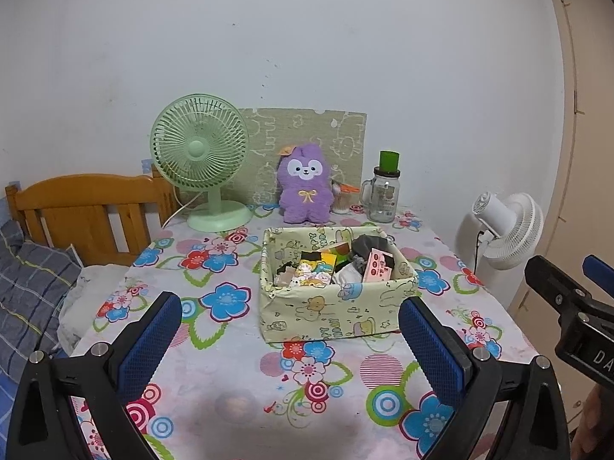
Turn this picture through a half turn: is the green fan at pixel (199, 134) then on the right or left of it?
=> Right.
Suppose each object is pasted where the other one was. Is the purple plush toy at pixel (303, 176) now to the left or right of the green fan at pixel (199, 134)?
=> Left.
